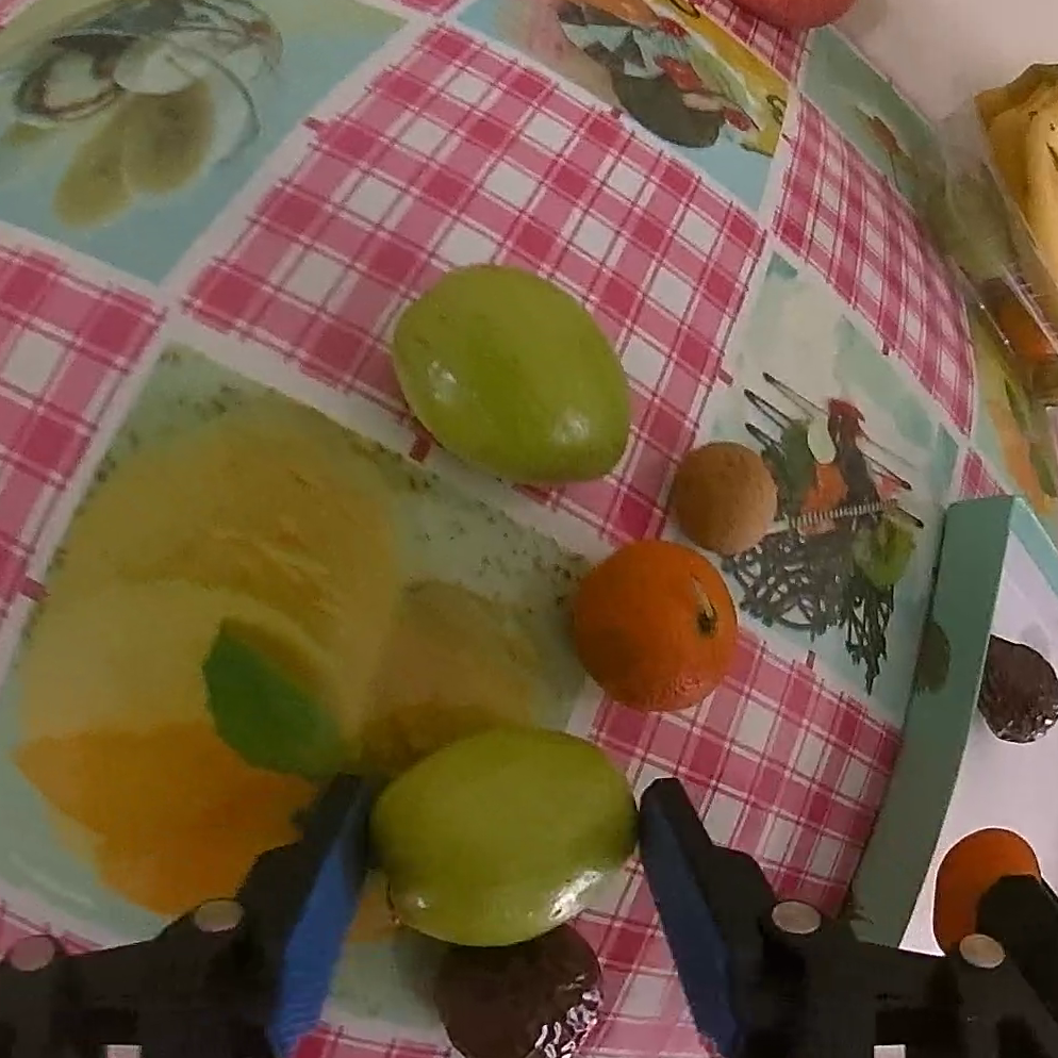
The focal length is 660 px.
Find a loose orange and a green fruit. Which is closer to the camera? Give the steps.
Loose orange: at (657, 623), depth ≈ 12.4 cm
Green fruit: at (505, 836), depth ≈ 10.4 cm
Comparison: 10.4 < 12.4
Answer: green fruit
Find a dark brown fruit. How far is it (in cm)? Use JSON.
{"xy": [518, 1004], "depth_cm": 11.4}
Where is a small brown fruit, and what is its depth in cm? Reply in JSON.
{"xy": [723, 495], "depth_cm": 14.2}
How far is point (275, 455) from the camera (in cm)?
12.2
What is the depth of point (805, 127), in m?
0.193
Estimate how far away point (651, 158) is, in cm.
15.9
